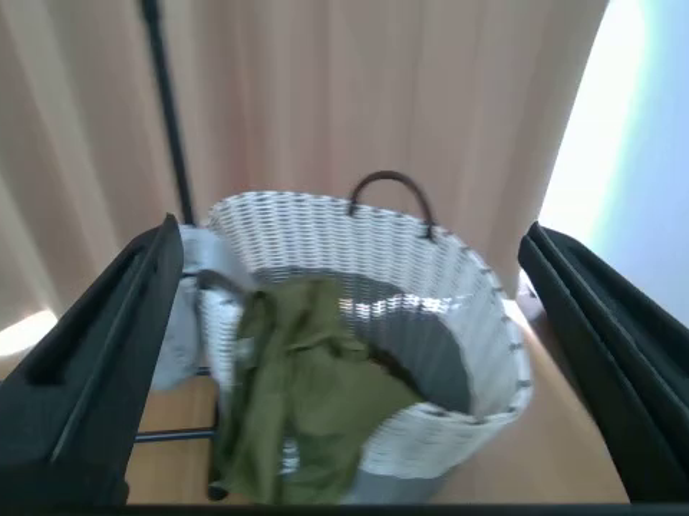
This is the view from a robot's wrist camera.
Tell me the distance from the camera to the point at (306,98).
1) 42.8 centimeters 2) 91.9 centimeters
2
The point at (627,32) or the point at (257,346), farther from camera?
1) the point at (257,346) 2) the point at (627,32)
2
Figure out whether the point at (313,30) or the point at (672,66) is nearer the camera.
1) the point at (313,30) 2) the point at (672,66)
2
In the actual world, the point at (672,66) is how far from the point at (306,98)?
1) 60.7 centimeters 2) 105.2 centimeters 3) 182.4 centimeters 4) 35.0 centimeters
1
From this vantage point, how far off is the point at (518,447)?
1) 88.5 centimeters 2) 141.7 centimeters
1
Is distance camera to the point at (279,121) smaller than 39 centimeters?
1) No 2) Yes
1
